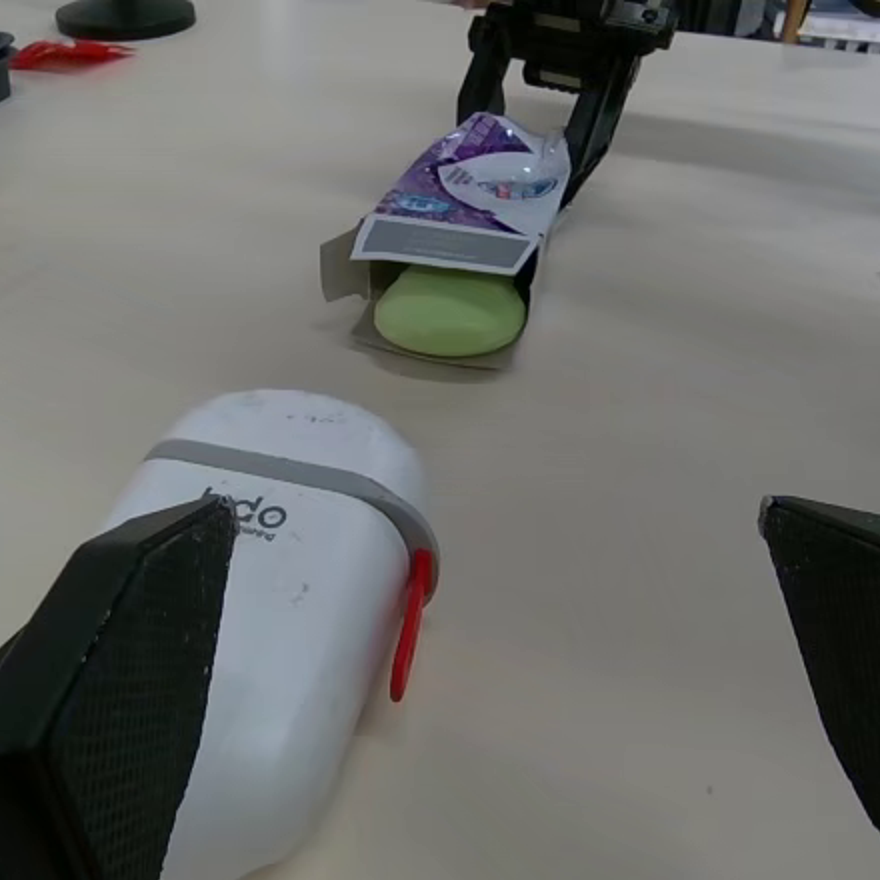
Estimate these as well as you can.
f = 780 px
The real-world width of the green soap is close to 30 millimeters.
In the real world, the longest dimension of the green soap is about 53 millimeters.
